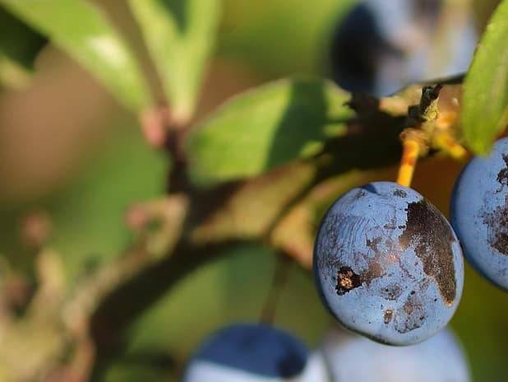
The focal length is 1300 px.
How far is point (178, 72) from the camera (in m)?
0.15
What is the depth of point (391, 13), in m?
0.17
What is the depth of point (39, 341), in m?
0.16
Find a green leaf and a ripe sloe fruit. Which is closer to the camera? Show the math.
Green leaf: at (266, 129), depth ≈ 11.8 cm
Ripe sloe fruit: at (388, 263), depth ≈ 9.8 cm
Comparison: 9.8 < 11.8
Answer: ripe sloe fruit
